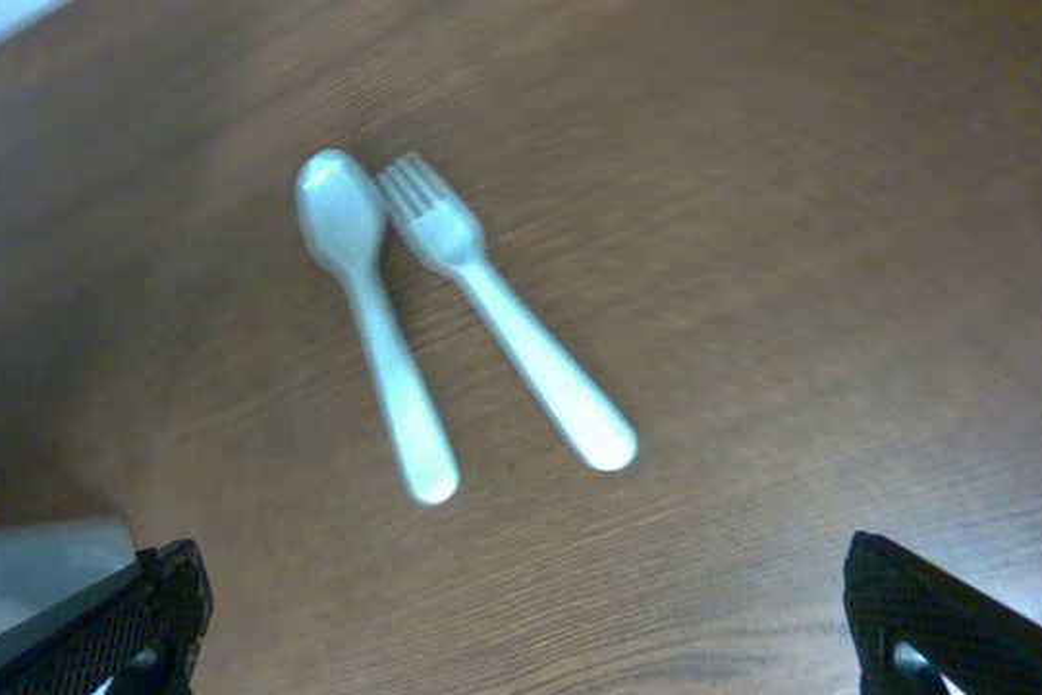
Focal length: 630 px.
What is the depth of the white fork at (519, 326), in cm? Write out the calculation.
Actual size ≈ 16.7 cm
Edges: (391, 167), (628, 461)
Apparent size = sqrt((628 - 391)^2 + (461 - 167)^2) = 378 px
Depth = focal length * actual size / apparent size = 630 * 16.7 / 378 = 27.8 cm
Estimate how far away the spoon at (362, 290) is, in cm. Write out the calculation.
Actual size ≈ 16.1 cm
Edges: (322, 151), (423, 502)
Apparent size = sqrt((423 - 322)^2 + (502 - 151)^2) = 365 px
Depth = focal length * actual size / apparent size = 630 * 16.1 / 365 = 27.8 cm
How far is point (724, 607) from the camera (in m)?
0.247
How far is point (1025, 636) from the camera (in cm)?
6.5
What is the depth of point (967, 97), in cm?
24.8
